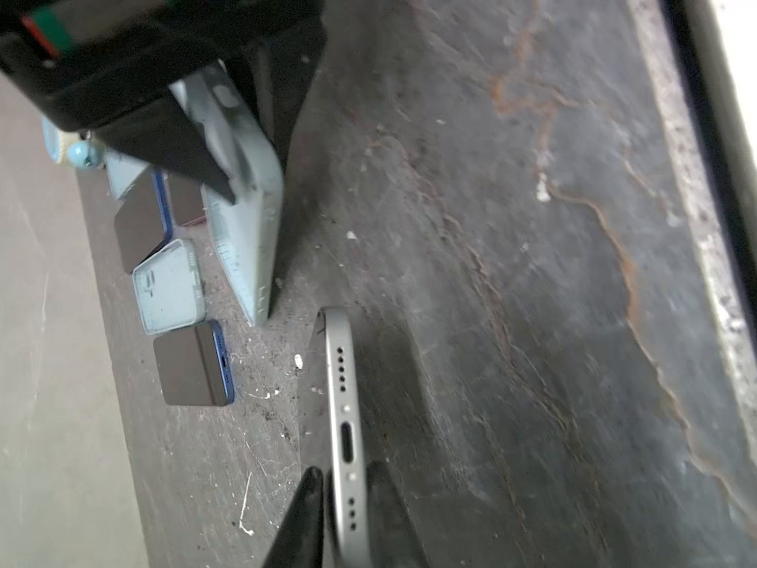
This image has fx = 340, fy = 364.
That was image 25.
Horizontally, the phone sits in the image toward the left.
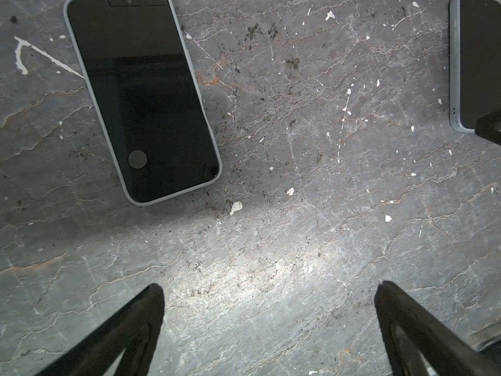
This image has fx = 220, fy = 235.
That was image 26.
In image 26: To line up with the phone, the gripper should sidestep left.
